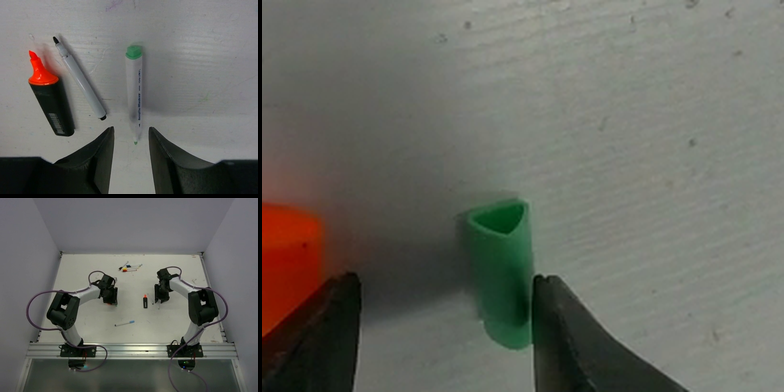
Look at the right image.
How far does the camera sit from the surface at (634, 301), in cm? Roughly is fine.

18cm

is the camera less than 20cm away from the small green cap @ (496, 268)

yes

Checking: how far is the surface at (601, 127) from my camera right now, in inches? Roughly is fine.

6in

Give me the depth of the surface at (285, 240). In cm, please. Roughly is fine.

13cm

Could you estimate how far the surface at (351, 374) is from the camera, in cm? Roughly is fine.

13cm

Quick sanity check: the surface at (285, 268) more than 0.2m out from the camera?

no

